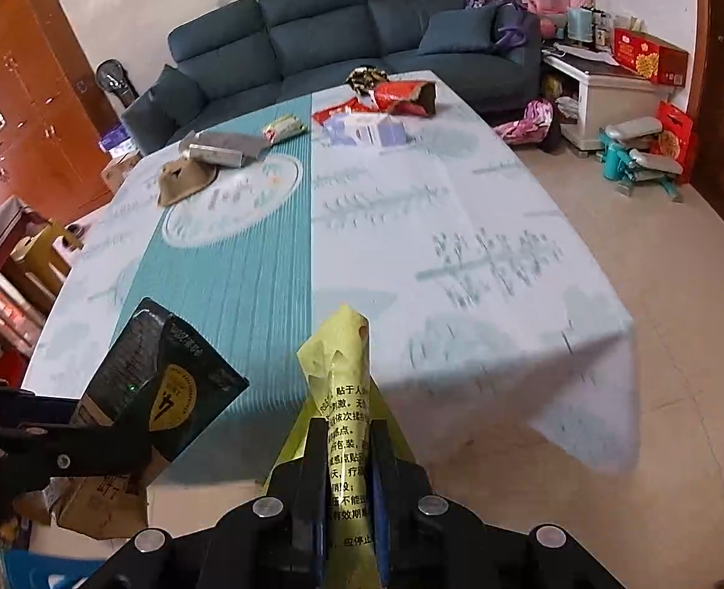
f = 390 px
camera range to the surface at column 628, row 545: 56.6 centimetres
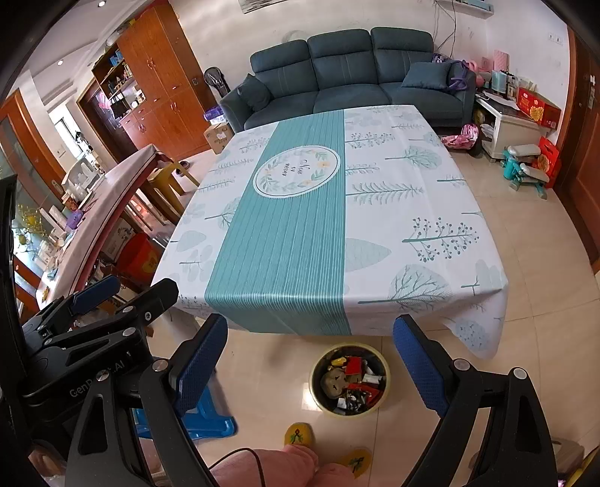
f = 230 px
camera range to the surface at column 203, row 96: 193.3 centimetres
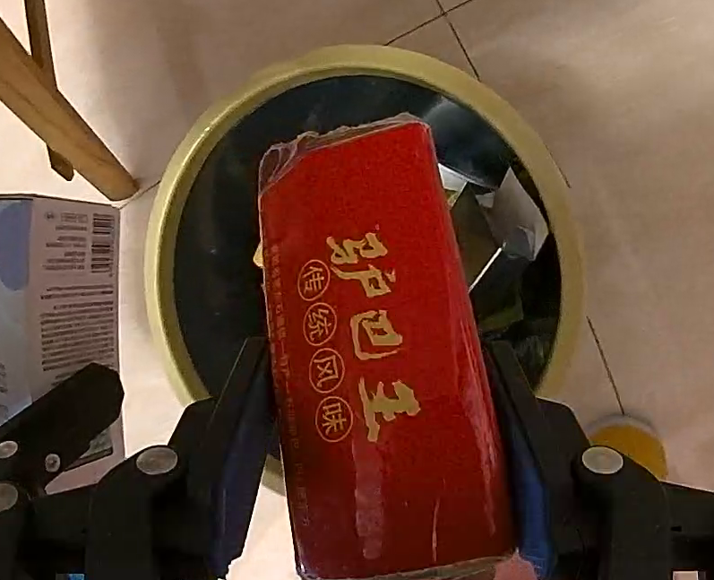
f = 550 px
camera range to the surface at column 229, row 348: 36.0 centimetres
